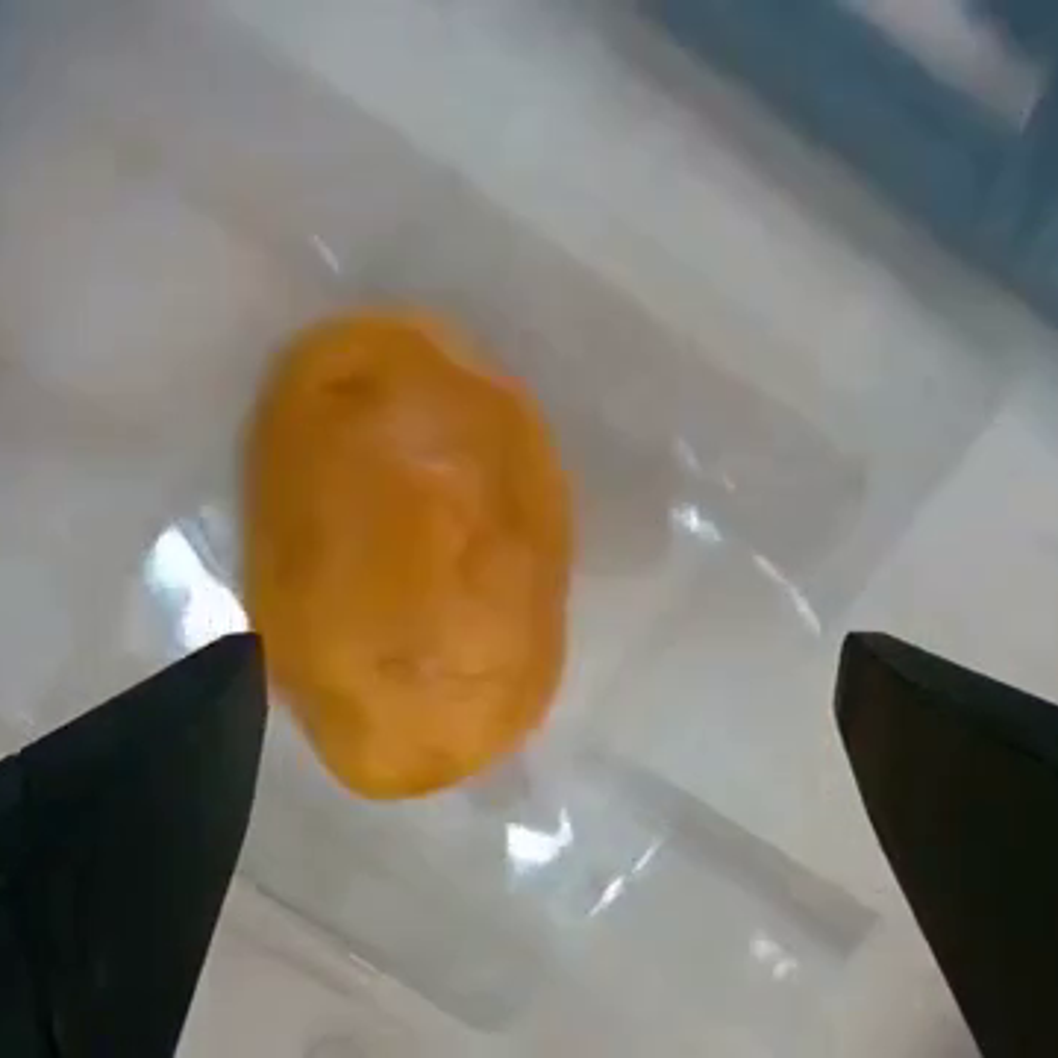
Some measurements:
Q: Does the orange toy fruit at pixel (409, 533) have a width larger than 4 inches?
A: no
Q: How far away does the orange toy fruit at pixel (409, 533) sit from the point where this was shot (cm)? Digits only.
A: 16.6
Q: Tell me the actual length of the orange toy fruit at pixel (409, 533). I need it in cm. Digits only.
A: 9.0
